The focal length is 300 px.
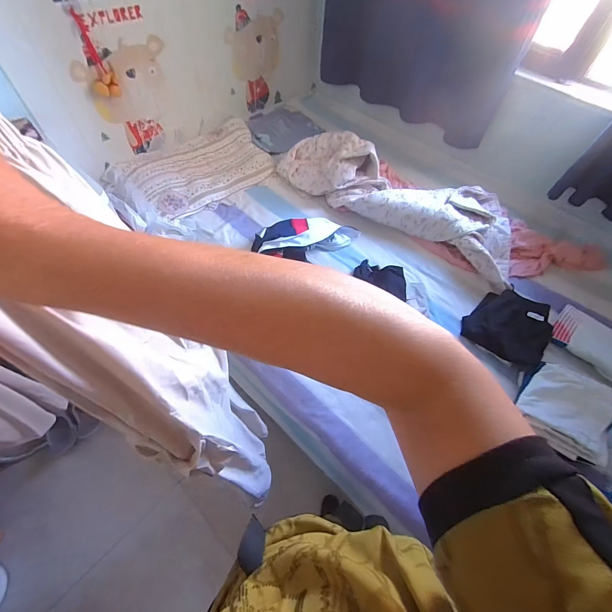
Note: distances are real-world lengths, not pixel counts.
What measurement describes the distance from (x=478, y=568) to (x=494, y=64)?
1.67 metres

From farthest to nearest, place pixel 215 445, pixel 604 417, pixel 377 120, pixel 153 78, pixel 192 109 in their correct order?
1. pixel 377 120
2. pixel 192 109
3. pixel 153 78
4. pixel 604 417
5. pixel 215 445

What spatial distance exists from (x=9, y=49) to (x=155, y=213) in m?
0.61

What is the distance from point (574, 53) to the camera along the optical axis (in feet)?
3.72

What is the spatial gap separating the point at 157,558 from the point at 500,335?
149.6 cm

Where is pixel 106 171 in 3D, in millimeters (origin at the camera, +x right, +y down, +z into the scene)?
(-909, -610, 1377)

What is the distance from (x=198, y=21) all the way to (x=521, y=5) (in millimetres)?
1243

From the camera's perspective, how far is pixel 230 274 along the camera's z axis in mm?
141

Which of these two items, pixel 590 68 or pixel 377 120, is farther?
pixel 377 120

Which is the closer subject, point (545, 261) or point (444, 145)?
point (545, 261)

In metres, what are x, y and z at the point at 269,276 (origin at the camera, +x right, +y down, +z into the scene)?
(-0.018, -0.015, 0.149)

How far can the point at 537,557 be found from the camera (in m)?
0.13

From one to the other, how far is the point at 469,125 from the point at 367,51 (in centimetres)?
69.7

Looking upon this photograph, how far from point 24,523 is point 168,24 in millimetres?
2016

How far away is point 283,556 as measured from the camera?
0.31 meters

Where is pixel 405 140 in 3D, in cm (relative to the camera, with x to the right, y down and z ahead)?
(56.0, -93.1, 170.9)

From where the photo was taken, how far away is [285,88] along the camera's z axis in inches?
70.97

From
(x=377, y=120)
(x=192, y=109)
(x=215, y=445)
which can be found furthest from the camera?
(x=377, y=120)

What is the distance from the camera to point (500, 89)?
123.5 cm

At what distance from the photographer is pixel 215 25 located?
133.2 cm

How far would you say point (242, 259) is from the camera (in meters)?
0.15

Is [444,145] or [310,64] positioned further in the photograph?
[310,64]

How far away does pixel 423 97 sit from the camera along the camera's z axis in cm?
152.4
